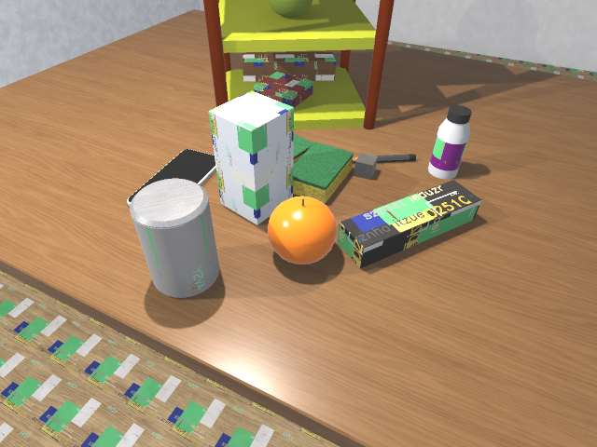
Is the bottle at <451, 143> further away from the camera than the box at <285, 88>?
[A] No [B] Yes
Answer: A
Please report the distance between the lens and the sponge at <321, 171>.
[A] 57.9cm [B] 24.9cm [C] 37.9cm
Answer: A
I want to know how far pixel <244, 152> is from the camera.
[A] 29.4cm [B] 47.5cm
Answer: B
